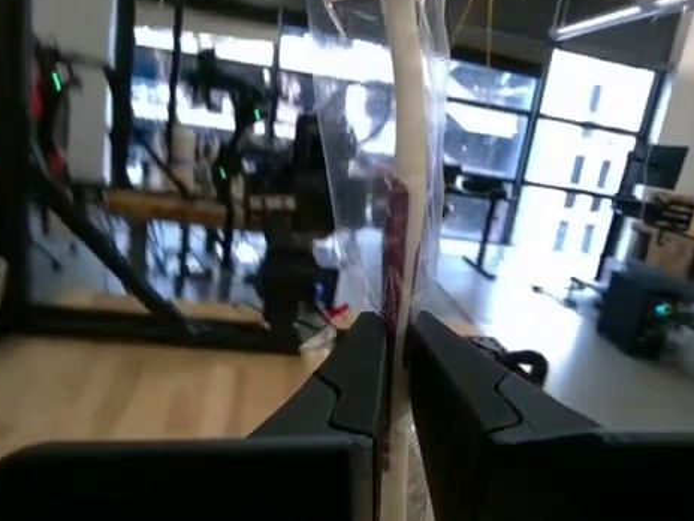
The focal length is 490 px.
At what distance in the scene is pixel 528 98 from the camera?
176.37 inches

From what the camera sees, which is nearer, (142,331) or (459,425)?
(459,425)

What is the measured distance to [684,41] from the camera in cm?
432.0

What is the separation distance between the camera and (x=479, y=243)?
4604mm

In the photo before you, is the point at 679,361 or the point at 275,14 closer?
the point at 679,361

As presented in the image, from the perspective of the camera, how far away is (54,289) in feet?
2.460

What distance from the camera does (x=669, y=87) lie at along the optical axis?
439.2 centimetres

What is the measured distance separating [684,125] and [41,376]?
17.684ft

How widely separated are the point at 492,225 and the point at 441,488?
4758 millimetres

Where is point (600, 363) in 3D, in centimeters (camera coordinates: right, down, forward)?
(151.2, 61.1, 286.7)

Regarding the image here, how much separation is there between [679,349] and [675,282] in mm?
458

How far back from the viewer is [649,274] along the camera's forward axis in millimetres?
3165

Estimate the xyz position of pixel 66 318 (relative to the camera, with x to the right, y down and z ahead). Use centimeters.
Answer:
(-39.4, 8.1, 69.1)

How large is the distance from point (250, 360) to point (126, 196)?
114.3 cm

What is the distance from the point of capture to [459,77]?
438.0 centimetres

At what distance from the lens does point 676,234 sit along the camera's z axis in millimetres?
3187

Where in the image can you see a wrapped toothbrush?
(397, 168)

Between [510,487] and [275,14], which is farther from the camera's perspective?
[275,14]
